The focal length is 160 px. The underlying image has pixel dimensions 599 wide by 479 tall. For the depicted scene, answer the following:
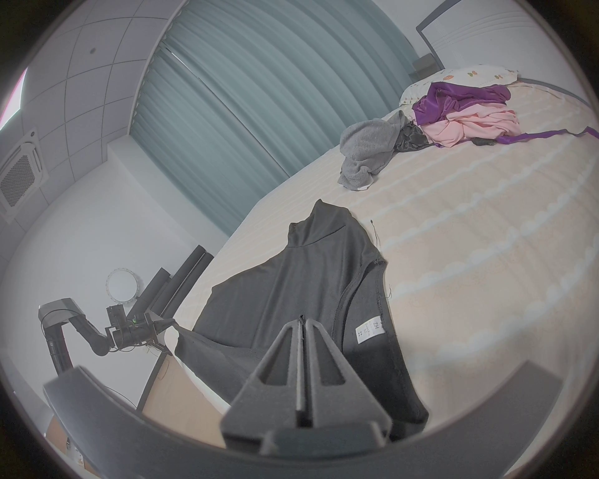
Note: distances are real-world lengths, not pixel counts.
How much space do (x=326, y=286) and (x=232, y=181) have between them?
6.819ft

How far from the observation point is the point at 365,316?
16.4 centimetres

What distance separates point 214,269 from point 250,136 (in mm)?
1410

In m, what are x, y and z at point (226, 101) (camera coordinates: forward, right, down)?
(1.255, -0.748, -1.410)

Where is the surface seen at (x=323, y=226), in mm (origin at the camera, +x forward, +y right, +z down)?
(348, 55, -27)

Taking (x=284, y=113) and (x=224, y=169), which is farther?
(x=224, y=169)

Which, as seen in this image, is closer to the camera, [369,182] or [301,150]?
[369,182]

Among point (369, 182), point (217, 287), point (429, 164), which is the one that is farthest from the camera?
point (217, 287)

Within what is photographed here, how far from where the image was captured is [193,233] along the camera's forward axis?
227.4 centimetres

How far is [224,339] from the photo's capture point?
29.9cm

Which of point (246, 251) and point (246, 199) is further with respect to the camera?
point (246, 199)

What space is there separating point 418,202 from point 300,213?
36.4cm

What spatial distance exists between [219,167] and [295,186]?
1465 millimetres

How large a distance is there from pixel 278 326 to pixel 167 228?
2.618 meters

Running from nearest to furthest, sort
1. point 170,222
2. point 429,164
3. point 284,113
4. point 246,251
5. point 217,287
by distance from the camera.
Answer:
point 429,164, point 217,287, point 246,251, point 284,113, point 170,222

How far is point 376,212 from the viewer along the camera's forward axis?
0.280 m

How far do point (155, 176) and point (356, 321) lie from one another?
10.067 feet

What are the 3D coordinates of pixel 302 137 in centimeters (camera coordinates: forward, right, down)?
(140.3, 3.2, -97.6)

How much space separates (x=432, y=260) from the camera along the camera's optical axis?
15.1cm

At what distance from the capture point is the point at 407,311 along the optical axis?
0.450 ft

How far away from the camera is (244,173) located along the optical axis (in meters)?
1.803

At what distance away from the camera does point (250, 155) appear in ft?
5.362

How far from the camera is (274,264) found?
38.8 centimetres
